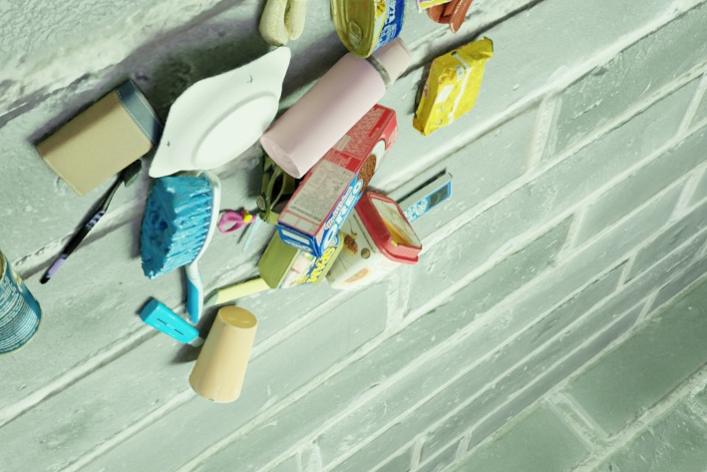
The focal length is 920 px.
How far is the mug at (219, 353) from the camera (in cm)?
131.2
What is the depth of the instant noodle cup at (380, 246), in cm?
132.9
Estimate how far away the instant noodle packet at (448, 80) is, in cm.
123.1
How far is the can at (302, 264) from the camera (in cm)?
127.8
